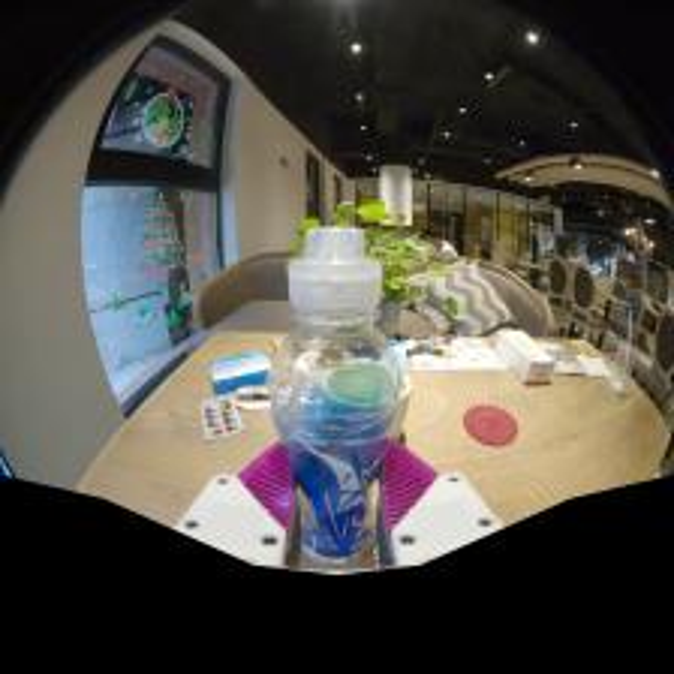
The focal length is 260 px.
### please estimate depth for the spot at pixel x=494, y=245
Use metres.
I'd say 3.453 m.

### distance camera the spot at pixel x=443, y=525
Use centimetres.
It's about 6.5 cm away.

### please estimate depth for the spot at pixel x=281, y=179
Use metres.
2.387 m or so.

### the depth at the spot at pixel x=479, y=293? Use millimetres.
About 1231 mm.

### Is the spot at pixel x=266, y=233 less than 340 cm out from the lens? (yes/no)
Yes.

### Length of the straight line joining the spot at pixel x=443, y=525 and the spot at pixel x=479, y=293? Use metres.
It comes to 1.394 m.

